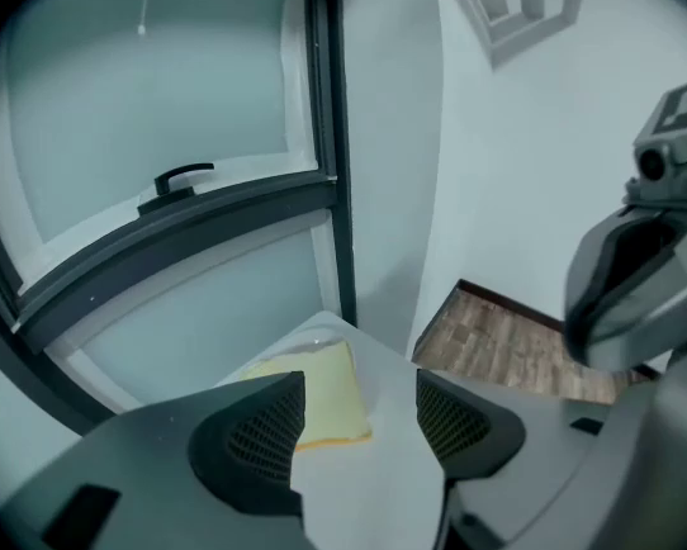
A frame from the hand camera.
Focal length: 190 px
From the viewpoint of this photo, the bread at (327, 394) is 19.5 centimetres away.
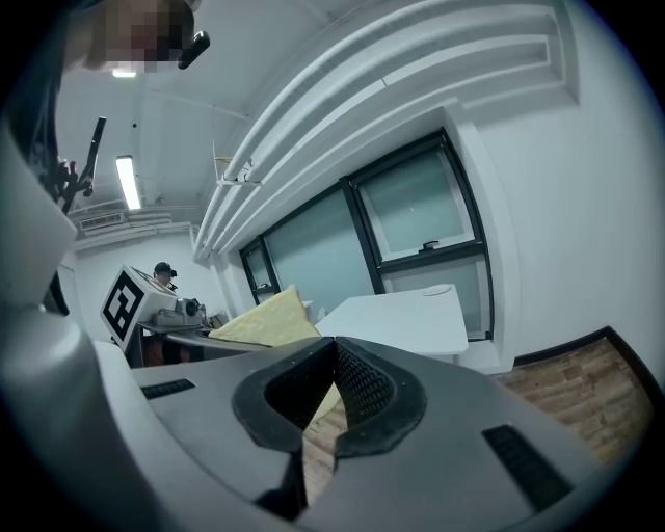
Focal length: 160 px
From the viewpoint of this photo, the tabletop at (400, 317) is 72.1 centimetres away.
